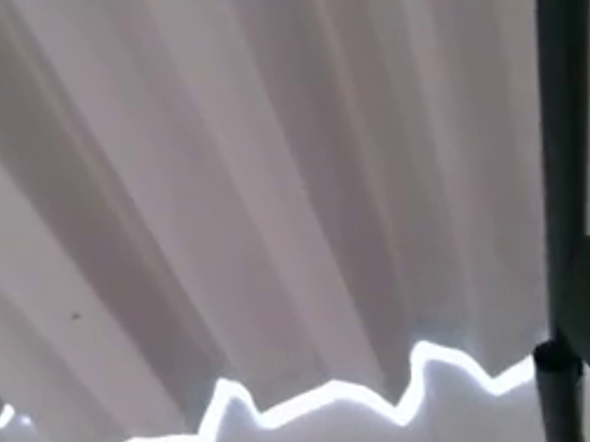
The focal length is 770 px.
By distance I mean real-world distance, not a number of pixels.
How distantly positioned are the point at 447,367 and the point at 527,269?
0.780 feet

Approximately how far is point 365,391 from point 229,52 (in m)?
0.649

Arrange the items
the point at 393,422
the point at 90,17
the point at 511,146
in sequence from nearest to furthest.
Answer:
1. the point at 90,17
2. the point at 511,146
3. the point at 393,422

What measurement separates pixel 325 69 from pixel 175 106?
0.186 m

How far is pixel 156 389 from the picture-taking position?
124.9 centimetres

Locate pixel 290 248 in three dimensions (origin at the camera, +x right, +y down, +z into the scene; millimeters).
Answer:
(-11, 40, 1101)

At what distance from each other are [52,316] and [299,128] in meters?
0.486

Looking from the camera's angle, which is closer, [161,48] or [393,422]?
[161,48]

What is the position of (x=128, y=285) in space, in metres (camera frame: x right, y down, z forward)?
(-0.251, 0.097, 1.126)

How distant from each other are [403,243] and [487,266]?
129 mm

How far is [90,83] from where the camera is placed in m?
0.910

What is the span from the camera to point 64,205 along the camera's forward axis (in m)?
1.014

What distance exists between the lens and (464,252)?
1145 mm

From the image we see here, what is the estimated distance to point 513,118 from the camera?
1.001 m

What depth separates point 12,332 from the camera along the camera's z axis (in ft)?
3.884

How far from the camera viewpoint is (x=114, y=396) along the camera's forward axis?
4.137 feet

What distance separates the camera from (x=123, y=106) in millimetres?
937

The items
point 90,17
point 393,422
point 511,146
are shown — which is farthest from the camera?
point 393,422

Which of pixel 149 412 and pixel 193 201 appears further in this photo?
pixel 149 412

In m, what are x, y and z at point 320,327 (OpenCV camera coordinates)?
(0.037, 0.171, 1.219)

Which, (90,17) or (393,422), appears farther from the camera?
(393,422)

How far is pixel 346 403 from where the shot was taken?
1.301 m

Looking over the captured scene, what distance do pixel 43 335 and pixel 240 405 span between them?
372 mm
